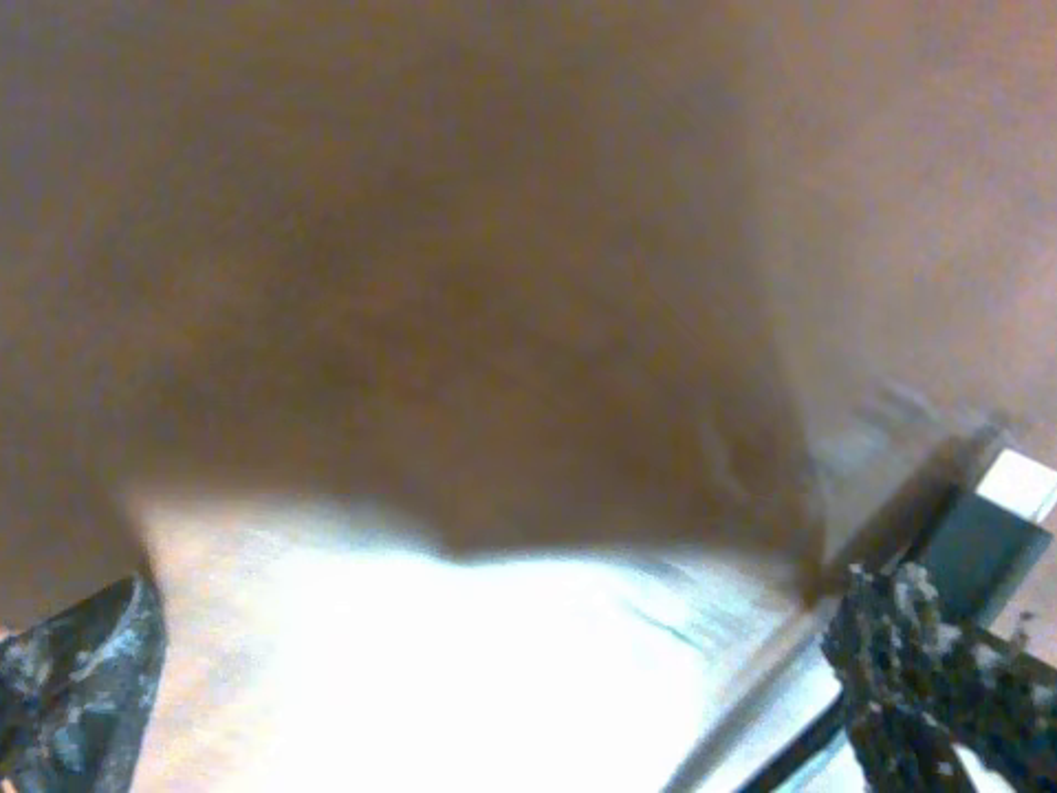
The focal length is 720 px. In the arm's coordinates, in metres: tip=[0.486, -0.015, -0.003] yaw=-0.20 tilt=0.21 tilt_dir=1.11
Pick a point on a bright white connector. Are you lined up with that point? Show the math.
Bright white connector: at (1022, 485)
Spot straight below the gripper: (480, 623)
Error right in the picture ≈ 0.076 m
Error up in the picture ≈ 0.021 m
Picture right, in the arm's axes = (cos(yaw), sin(yaw)) = (cos(-0.20), sin(-0.20)) = (0.980, -0.199)
Picture up, in the arm's axes = (-sin(yaw), cos(yaw)) = (0.199, 0.980)
Move = error right * picture right + error up * picture up = 0.076 * (0.980, -0.199) + 0.021 * (0.199, 0.980) = (0.079, 0.005) m
Goal = tip + move = (0.486, -0.015) + (0.079, 0.005) = (0.565, -0.010) m
Length of the move = sqrt(0.079^2 + 0.005^2) = 0.079 m
Lined up (within 0.02 m)? 0.079 >= 0.02, so no
